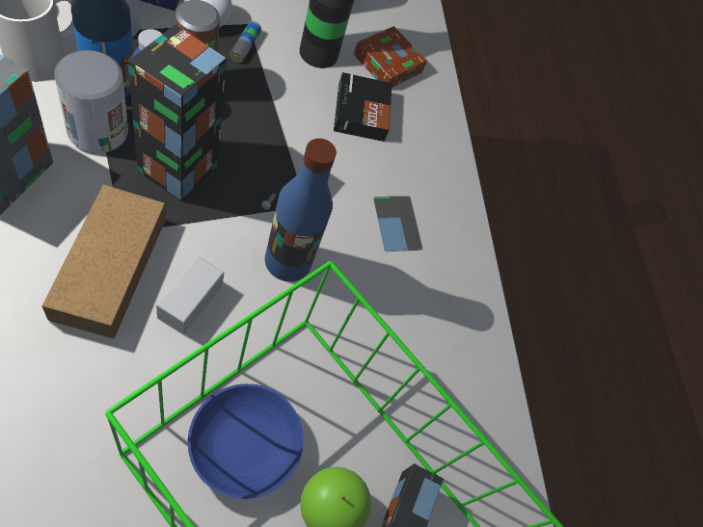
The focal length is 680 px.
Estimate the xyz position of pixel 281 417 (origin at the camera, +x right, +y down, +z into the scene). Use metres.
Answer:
(-0.078, 0.171, 0.754)

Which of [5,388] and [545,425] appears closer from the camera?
[5,388]

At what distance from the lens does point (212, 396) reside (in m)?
0.73

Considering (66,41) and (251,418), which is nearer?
(251,418)

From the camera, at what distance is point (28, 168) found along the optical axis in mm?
807

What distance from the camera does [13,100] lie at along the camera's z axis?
71.5cm

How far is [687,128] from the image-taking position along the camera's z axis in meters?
2.53

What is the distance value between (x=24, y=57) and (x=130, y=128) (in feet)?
0.49

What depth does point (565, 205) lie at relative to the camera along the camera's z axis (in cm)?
222.1

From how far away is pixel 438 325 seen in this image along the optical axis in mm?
866

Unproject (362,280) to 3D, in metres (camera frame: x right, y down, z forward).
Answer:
(0.014, 0.022, 0.871)

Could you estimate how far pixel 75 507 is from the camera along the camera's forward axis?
681 millimetres

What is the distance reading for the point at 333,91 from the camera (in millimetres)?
1009

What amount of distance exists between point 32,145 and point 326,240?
0.36 metres

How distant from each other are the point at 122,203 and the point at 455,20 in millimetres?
2021

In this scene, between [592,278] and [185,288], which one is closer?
[185,288]

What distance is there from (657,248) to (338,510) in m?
1.88

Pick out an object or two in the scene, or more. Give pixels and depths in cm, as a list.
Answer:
- box [176, 110]: 71.6 cm
- can [92, 100]: 78.1 cm
- mug [31, 35]: 83.5 cm
